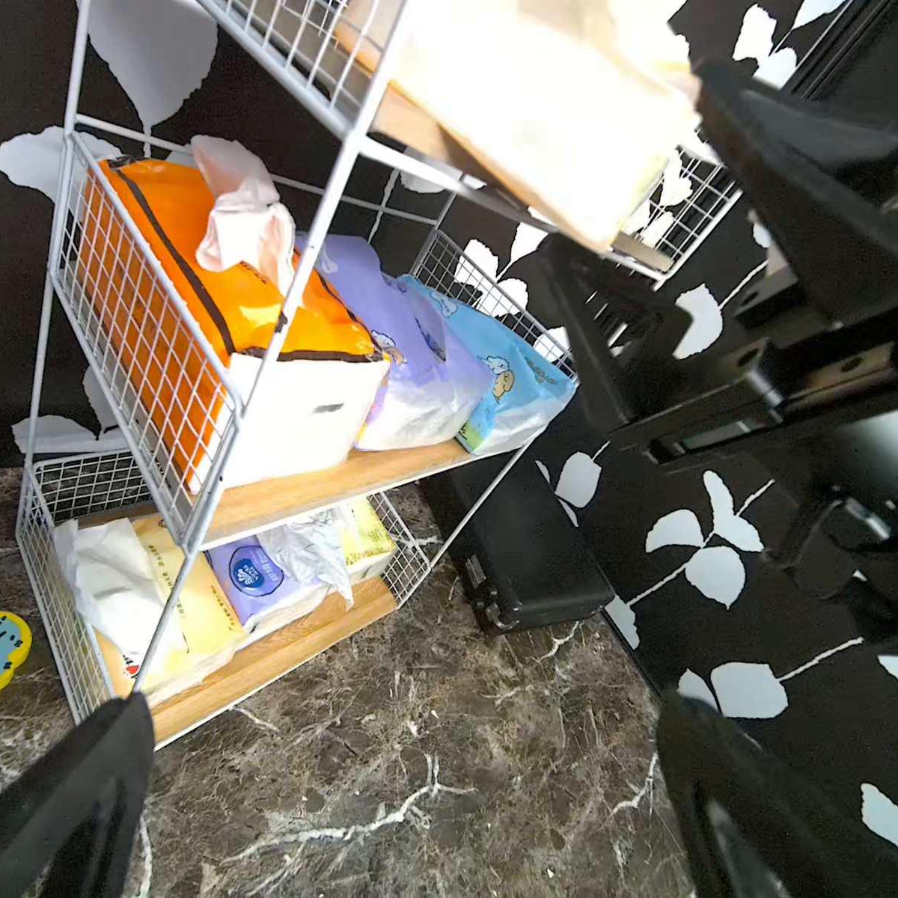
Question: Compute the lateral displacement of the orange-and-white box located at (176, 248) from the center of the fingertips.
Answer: Left 4.0 inches.

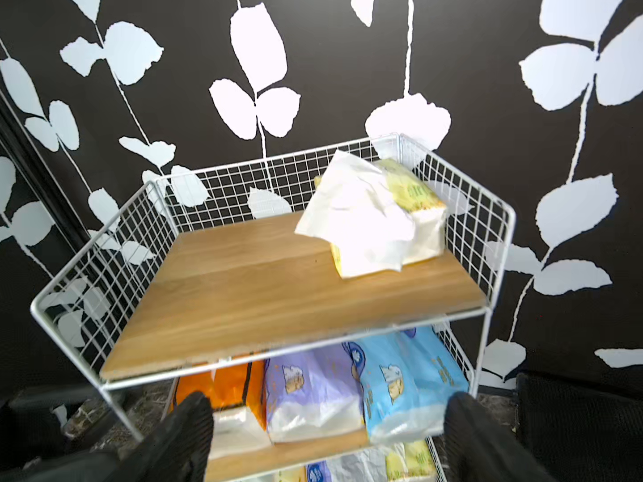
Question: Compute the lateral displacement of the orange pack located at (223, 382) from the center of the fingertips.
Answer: Left 4.1 inches.

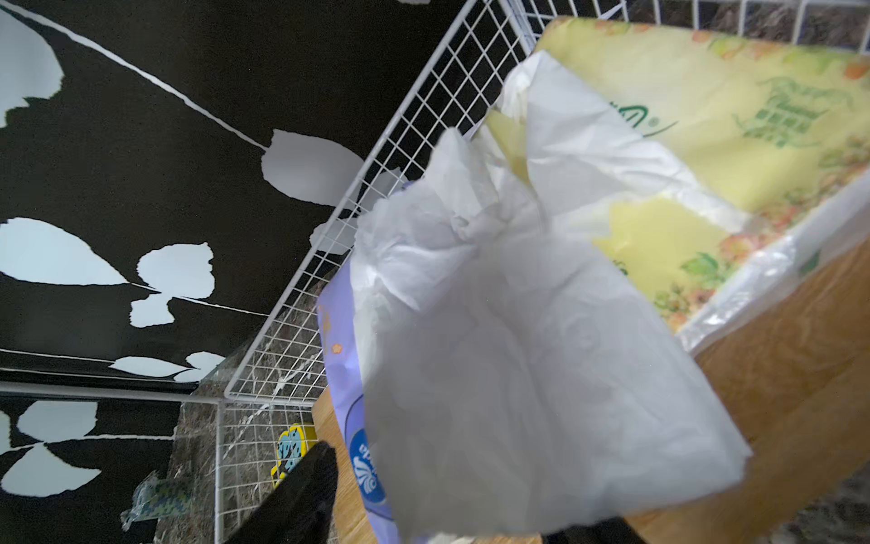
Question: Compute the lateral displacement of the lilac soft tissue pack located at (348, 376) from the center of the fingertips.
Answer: Left 1.5 inches.

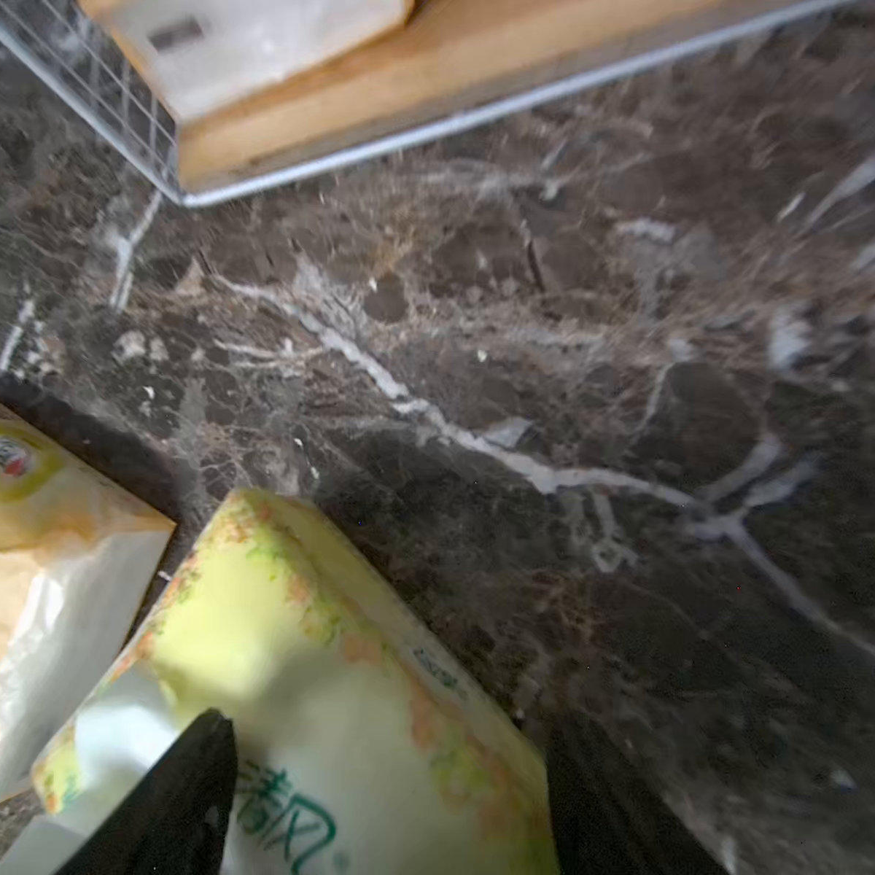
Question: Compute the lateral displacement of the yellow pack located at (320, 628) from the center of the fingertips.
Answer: Left 0.6 inches.

